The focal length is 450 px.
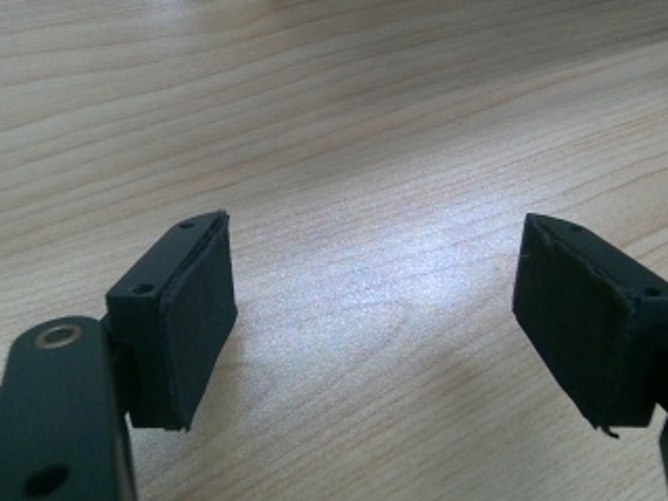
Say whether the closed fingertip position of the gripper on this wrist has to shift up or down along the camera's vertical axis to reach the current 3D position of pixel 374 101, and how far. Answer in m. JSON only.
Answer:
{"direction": "up", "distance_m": 0.048}

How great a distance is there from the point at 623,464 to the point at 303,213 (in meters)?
0.106

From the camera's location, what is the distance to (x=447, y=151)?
152 mm

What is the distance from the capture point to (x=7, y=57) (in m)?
0.151

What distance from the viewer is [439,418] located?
110mm

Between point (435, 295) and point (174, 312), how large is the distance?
3.00 inches

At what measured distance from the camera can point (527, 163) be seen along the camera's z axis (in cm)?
15.3

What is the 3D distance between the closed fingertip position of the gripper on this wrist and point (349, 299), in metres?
0.024

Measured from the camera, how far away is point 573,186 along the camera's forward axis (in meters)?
0.150

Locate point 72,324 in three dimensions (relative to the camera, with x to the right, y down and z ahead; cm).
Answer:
(-4.1, 1.2, 7.1)

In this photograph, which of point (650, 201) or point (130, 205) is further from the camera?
point (650, 201)

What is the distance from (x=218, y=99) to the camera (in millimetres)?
152

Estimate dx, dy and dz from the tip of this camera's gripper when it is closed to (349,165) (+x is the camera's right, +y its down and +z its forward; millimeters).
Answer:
(-3, -22, 37)

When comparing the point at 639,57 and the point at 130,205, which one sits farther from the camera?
the point at 639,57

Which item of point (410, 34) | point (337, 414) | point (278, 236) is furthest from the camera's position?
point (410, 34)

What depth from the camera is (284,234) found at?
0.428 ft

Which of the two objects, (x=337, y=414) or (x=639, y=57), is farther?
(x=639, y=57)

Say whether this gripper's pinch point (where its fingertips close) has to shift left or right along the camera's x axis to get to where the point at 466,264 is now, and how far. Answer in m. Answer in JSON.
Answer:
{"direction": "right", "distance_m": 0.031}

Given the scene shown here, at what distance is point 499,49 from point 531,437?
5.79 inches

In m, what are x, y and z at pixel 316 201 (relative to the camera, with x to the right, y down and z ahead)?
(-0.005, -0.015, 0.137)

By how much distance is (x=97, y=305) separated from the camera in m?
0.115

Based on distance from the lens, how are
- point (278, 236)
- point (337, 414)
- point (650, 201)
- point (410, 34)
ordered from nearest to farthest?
point (337, 414), point (278, 236), point (650, 201), point (410, 34)

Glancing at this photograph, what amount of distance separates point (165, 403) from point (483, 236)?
0.330ft

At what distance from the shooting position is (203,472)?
10.0cm

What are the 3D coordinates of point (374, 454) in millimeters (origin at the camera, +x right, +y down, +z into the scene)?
(10, 47, 105)

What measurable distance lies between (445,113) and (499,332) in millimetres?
81
